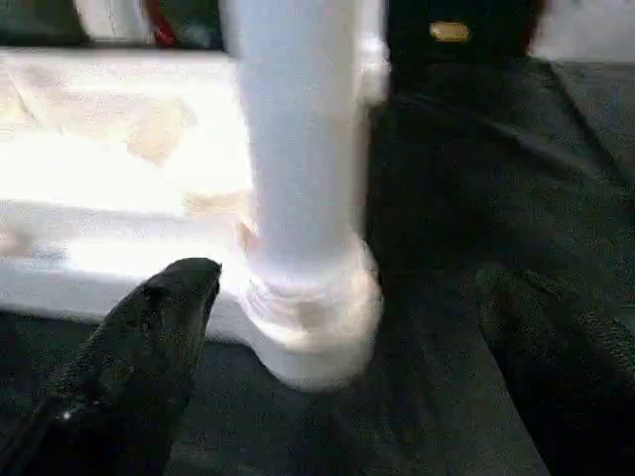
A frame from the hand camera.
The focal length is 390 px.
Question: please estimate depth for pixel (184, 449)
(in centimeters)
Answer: 18.3 cm, roughly.

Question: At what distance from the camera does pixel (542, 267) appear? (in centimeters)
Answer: 26.5 cm, roughly.

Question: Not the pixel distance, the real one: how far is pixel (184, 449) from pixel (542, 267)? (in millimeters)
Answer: Looks like 245 mm.

